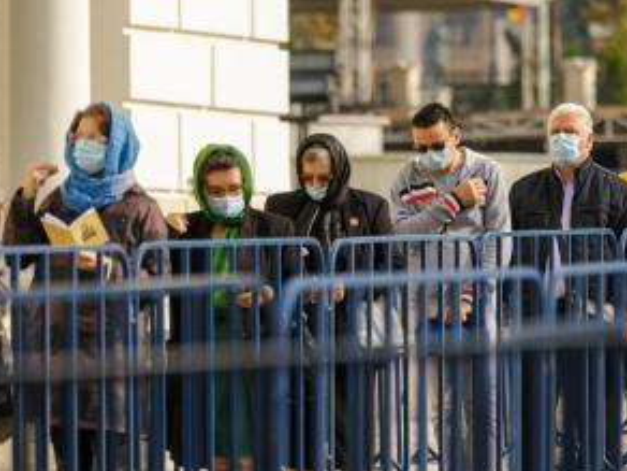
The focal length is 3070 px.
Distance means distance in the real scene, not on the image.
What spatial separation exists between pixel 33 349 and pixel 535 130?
130ft

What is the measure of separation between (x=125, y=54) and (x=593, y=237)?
151 inches

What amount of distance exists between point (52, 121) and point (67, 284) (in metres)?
6.19

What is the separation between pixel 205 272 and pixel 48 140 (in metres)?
5.33

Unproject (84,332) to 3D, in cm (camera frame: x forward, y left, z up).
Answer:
(906, 67, -28)

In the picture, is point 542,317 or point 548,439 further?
point 542,317

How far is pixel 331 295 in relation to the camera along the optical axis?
1013 cm

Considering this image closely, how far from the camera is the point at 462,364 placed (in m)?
5.68

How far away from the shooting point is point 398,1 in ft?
157

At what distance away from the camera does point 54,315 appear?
9006mm

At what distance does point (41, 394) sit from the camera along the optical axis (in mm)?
7727

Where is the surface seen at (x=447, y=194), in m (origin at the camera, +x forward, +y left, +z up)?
(13.20, -0.58, 0.18)

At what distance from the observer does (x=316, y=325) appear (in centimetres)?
1059

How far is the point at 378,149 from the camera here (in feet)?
122

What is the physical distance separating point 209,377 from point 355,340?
0.50 metres

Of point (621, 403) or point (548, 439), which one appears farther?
point (621, 403)

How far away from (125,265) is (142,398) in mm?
1837

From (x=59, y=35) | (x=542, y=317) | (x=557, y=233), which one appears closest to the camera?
(x=542, y=317)

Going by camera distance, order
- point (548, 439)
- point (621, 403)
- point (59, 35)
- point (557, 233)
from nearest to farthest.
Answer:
point (548, 439) → point (621, 403) → point (557, 233) → point (59, 35)

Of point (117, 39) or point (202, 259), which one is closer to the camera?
point (202, 259)

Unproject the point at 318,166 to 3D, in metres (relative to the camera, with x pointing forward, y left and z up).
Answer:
(12.01, -0.02, 0.27)

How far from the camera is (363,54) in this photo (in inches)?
1866

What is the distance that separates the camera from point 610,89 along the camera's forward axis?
72276 mm
